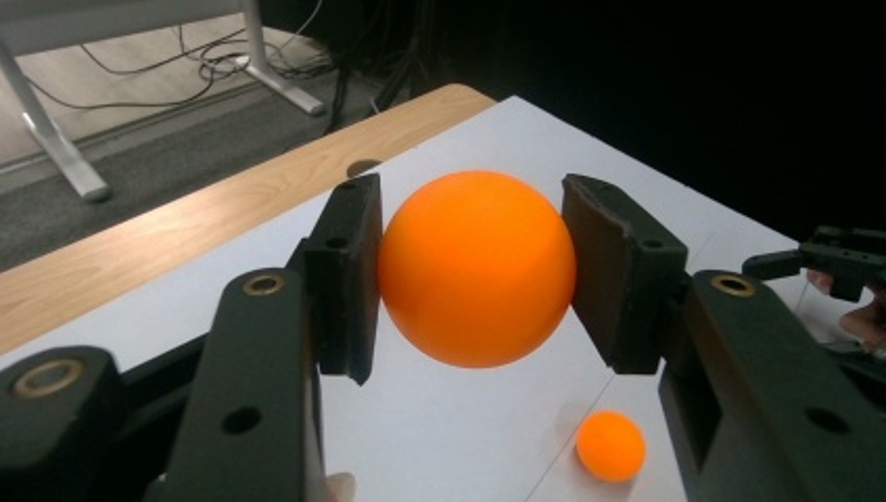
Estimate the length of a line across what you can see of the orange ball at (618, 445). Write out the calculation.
Real size: about 3.9 cm
Endpoints: (577, 445), (644, 445)
Size in the image = 644 - 577 = 67 px
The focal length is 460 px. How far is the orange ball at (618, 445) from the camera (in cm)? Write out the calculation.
Distance = focal length * real size / size in the image = 460 * 3.9 / 67 = 26.8 cm
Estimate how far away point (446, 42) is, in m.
1.60
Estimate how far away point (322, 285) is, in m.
0.08
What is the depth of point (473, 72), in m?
1.62
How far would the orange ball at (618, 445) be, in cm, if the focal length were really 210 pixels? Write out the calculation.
Distance = focal length * real size / size in the image = 210 * 3.9 / 67 = 12.2 cm
